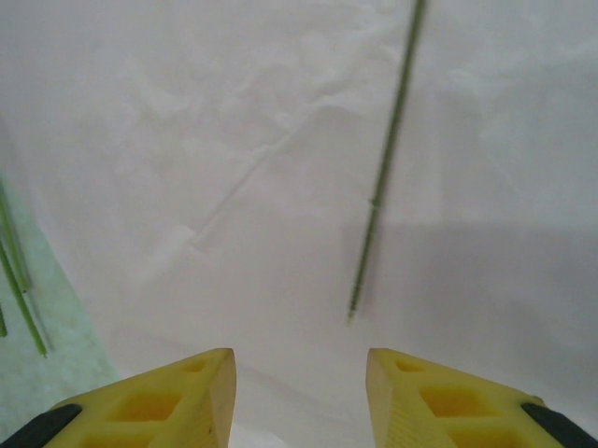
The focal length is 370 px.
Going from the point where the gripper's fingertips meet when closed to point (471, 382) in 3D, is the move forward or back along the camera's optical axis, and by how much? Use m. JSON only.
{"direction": "back", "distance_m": 0.022}

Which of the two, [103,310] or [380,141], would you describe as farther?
[103,310]

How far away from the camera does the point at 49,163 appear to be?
29.1 centimetres

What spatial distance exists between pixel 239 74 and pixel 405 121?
9.6 centimetres

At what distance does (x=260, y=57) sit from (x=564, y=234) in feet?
0.556

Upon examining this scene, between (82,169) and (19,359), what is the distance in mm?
226

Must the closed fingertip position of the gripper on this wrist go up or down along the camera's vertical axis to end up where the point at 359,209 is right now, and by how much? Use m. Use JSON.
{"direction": "up", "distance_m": 0.045}

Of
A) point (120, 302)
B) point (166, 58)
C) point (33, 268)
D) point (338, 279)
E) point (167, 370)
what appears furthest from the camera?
point (33, 268)

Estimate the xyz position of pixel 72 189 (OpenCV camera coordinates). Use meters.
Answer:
(-0.176, -0.030, 0.283)

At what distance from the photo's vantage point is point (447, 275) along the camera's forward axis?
0.573 feet

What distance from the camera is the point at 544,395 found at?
16.4 centimetres

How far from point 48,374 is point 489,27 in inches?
16.93

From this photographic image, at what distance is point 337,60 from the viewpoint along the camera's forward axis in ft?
0.594

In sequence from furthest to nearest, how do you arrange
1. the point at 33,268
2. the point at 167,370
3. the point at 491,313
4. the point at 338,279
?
the point at 33,268, the point at 338,279, the point at 491,313, the point at 167,370

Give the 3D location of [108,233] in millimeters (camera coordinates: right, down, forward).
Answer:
(-142, 4, 272)

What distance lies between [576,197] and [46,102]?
34.7cm

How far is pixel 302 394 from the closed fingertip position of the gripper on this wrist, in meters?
0.143

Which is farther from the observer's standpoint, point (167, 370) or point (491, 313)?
point (491, 313)

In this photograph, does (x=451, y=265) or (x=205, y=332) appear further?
(x=205, y=332)

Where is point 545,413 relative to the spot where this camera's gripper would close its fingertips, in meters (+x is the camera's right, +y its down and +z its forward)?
(0.041, -0.004, -0.032)

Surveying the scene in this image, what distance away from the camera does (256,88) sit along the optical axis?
202 millimetres

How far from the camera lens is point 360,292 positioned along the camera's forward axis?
7.65 inches

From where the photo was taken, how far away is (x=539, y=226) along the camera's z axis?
0.155 m

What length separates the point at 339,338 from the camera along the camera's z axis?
0.670ft

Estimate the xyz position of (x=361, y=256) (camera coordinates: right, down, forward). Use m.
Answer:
(0.032, 0.015, 0.190)

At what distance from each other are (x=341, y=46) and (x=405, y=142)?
57mm

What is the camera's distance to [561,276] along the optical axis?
155mm
